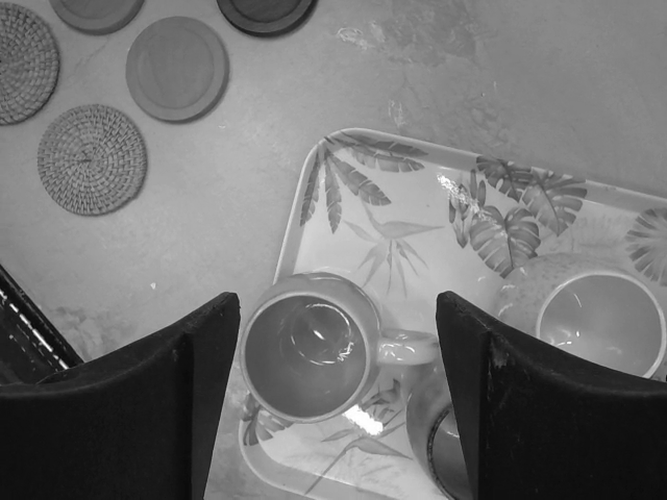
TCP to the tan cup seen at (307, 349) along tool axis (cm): 7.0
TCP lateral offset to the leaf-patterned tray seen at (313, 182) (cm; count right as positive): -2.2
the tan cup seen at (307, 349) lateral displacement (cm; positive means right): -2.6
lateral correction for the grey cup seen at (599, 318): right
